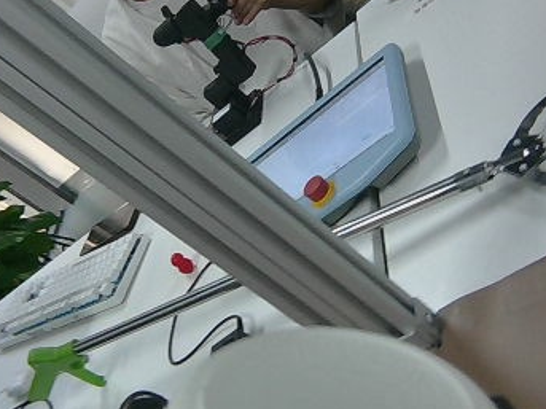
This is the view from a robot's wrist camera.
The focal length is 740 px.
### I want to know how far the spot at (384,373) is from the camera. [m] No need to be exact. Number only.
0.13

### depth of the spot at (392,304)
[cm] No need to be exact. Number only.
51

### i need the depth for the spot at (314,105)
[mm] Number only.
986

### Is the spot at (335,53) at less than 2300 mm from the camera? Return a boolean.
true

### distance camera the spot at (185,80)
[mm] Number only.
1536

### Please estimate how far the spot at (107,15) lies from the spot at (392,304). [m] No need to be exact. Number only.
1.26

